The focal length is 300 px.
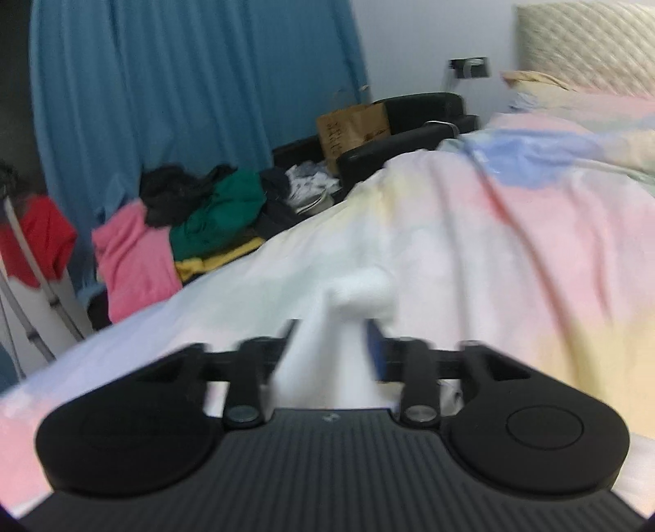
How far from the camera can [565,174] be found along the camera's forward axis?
0.372m

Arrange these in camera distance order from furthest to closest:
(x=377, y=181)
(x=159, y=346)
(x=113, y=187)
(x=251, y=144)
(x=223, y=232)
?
1. (x=251, y=144)
2. (x=113, y=187)
3. (x=223, y=232)
4. (x=377, y=181)
5. (x=159, y=346)

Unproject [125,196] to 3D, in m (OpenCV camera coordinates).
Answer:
(-0.838, -0.246, 1.002)

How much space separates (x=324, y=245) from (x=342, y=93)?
138.5 cm

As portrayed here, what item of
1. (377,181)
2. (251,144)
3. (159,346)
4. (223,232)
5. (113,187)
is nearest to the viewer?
(159,346)

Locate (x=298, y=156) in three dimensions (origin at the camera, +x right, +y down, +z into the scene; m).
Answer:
(-0.161, -0.466, 1.345)

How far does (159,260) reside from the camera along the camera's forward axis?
0.798 meters

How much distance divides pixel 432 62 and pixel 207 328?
4.439 feet

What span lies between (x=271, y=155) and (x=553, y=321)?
51.73 inches

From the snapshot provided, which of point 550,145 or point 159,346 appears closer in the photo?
point 159,346

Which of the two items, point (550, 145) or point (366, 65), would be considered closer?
point (550, 145)

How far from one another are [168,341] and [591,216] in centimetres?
47.8

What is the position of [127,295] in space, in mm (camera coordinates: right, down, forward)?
(-588, 108, 724)

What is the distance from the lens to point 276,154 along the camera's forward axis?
1.311m

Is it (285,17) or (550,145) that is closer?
(550,145)

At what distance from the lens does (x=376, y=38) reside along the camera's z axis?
1.245 metres

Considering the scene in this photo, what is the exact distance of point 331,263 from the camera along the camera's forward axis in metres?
0.294

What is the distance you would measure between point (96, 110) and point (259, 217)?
2.983 ft

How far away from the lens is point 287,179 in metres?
0.992

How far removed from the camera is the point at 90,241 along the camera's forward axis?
0.852 meters

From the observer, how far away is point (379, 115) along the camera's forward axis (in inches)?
47.15

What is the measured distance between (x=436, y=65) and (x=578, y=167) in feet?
3.212

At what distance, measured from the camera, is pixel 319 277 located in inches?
11.00
